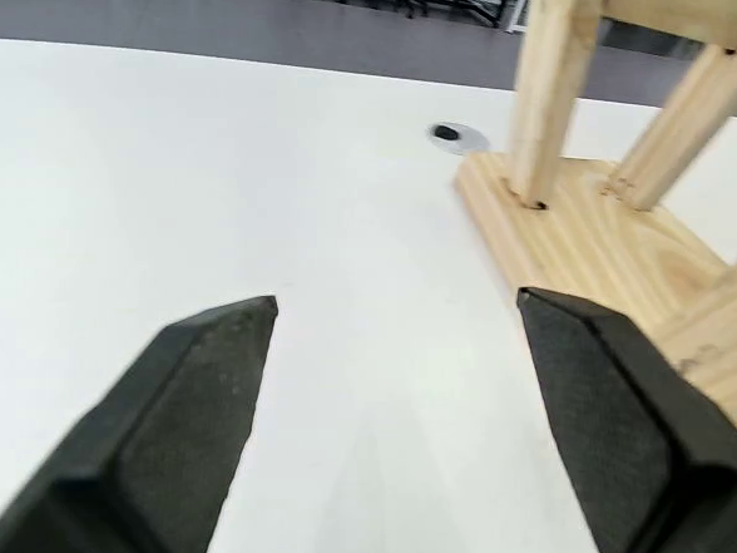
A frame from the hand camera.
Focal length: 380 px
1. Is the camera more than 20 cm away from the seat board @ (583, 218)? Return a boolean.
True
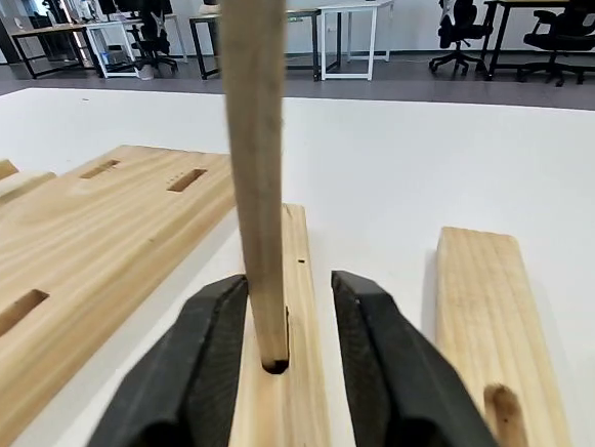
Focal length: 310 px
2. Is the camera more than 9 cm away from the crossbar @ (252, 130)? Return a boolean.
False
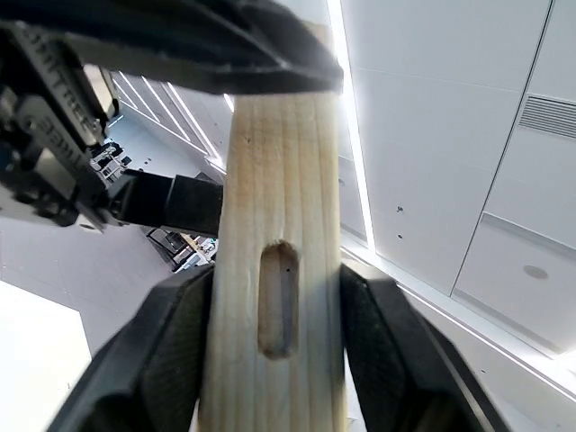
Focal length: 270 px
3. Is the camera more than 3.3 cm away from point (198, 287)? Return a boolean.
True
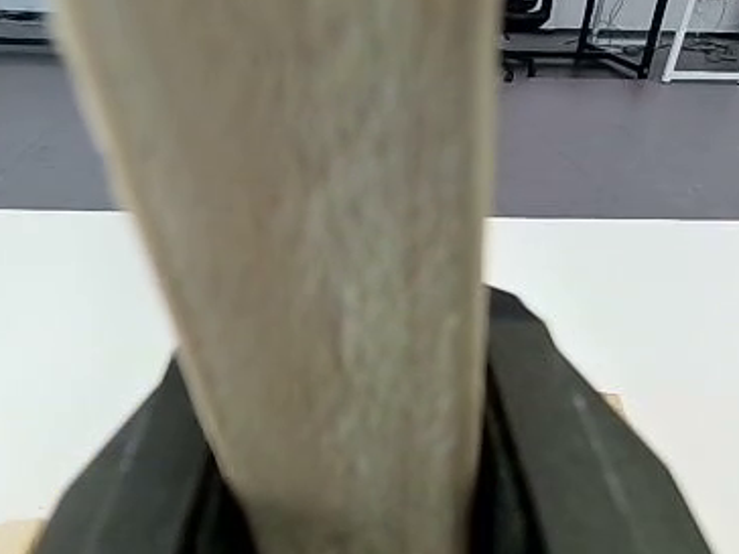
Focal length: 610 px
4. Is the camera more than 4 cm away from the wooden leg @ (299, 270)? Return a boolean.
True
